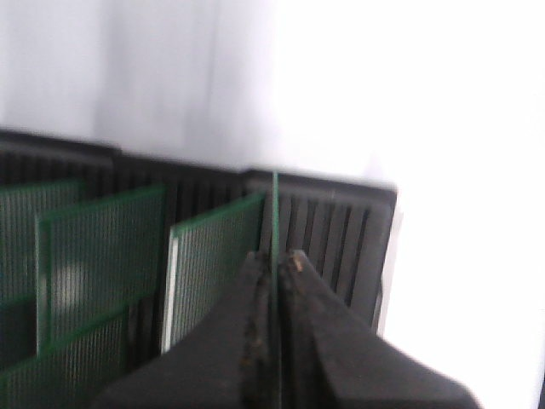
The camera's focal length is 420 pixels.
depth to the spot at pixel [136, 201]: 22.0 cm.
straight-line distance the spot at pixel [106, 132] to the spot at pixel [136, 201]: 7.7 cm.
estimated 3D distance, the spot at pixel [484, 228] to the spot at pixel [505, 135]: 5.6 cm.
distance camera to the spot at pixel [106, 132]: 27.3 cm.
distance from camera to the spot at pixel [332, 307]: 8.9 cm.
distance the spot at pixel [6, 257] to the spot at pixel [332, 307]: 19.3 cm.
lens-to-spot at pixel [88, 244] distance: 19.6 cm.
